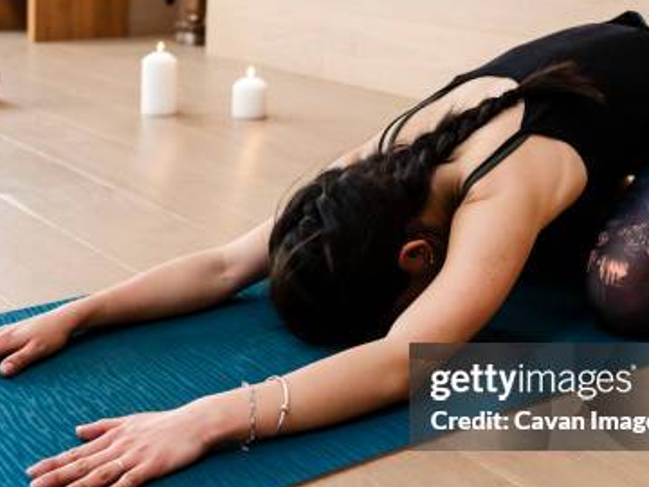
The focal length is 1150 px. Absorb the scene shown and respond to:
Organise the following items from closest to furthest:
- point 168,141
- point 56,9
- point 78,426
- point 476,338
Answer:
point 78,426, point 476,338, point 168,141, point 56,9

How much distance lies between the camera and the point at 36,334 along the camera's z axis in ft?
5.08

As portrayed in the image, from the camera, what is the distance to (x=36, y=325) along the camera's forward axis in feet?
5.12

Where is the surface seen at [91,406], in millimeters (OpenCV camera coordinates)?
(-292, 204, 1425)

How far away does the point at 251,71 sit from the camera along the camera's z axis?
3.29 metres

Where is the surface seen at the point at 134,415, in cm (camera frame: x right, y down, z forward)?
(-22, 20, 133)

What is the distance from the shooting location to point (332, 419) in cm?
140

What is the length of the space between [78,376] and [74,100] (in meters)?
2.13

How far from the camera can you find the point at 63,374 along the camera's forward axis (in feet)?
4.98

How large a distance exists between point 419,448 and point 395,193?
0.32 m

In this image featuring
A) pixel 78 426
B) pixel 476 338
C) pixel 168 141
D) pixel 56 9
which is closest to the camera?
pixel 78 426

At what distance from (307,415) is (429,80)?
2503 mm

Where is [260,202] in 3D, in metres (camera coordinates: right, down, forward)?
(-0.14, -0.09, 2.45)

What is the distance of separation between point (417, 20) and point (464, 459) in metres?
2.56

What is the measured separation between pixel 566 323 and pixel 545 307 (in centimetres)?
7

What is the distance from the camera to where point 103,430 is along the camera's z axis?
132 cm

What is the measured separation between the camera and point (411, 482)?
131cm

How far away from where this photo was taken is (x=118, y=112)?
335cm

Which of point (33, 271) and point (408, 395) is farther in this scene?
point (33, 271)

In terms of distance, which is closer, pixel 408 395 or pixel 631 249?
pixel 408 395

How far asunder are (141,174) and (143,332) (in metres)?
1.03

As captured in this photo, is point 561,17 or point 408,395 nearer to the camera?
point 408,395

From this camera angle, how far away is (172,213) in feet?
7.66
